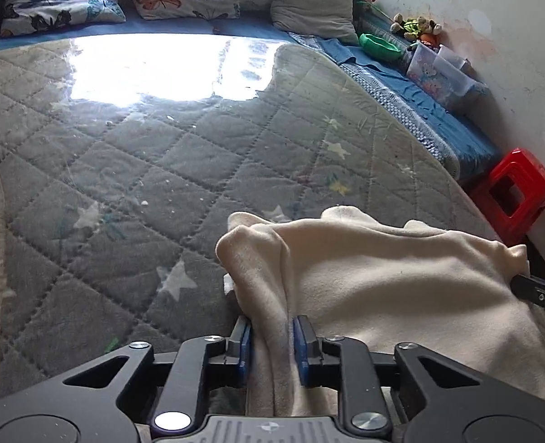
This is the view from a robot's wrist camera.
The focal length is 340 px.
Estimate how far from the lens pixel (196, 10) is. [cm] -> 149.4 centimeters
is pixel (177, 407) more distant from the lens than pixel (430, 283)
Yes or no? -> No
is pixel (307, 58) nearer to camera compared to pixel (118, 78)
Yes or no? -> No
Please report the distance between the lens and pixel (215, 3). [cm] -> 154.1 centimeters
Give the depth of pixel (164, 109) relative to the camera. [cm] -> 29.5 centimeters
